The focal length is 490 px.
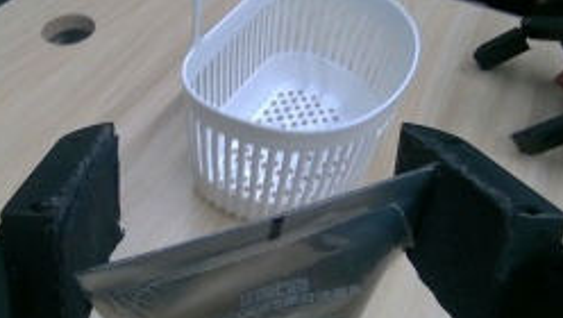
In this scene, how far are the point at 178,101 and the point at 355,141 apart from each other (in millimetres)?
175

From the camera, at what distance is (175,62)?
0.419 m

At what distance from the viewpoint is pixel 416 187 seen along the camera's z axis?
8.7 cm

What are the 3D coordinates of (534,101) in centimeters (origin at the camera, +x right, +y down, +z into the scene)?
(20.8, -4.9, 43.9)

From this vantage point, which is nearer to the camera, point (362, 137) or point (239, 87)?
point (362, 137)

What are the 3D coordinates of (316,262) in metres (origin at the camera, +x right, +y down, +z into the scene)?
(0.005, 0.016, 0.077)

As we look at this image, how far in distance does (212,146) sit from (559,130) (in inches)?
9.74

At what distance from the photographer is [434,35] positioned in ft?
1.590

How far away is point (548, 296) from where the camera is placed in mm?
75

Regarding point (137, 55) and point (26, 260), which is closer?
point (26, 260)

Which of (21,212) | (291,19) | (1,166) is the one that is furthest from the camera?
(291,19)

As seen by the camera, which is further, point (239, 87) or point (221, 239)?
point (239, 87)

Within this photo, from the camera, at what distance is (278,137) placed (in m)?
0.247

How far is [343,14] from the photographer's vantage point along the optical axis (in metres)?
0.358

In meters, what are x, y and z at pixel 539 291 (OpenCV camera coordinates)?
(0.036, 0.019, 0.077)

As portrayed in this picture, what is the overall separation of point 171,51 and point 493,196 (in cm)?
38.7

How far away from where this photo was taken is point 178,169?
34.7 cm

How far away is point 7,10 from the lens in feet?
1.449

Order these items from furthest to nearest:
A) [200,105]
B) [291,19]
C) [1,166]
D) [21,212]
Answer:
[291,19] > [1,166] > [200,105] > [21,212]

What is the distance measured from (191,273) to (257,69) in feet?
1.045

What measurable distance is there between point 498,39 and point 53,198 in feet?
1.440

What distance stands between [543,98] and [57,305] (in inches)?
17.84

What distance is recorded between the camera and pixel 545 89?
1.470ft
